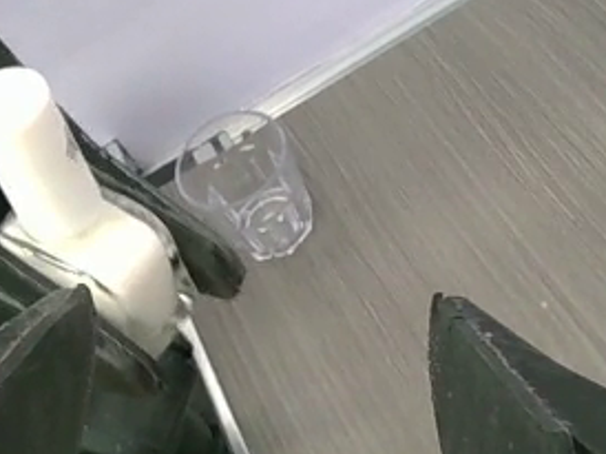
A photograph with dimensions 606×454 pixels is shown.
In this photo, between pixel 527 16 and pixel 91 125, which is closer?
pixel 527 16

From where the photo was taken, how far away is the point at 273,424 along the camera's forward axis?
0.585 m

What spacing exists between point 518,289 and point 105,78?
0.378 m

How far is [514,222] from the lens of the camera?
1.980ft

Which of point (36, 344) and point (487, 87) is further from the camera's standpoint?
point (487, 87)

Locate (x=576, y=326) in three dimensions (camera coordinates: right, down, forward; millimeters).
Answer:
(171, 62, 552)

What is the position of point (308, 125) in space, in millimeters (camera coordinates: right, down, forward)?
(4, -84, 712)

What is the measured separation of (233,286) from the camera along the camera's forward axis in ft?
0.628

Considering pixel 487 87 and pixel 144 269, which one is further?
pixel 487 87

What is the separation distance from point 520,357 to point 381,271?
50.5cm

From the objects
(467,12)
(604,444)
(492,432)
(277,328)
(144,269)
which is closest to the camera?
(604,444)

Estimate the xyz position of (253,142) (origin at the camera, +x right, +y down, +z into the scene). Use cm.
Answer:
(-3.7, -6.2, 64.1)

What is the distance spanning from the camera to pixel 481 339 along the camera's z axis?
0.389ft

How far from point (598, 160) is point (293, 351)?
250mm

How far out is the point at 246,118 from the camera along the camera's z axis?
25.68 inches

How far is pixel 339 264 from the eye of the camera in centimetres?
63.3

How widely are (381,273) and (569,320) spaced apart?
131mm

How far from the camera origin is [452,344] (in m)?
0.131

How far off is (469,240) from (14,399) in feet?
1.720

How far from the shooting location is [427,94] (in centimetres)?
68.6

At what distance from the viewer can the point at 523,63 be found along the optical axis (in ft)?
2.202

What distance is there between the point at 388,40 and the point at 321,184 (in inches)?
5.98

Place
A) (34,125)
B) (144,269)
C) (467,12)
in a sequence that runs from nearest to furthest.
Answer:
1. (34,125)
2. (144,269)
3. (467,12)
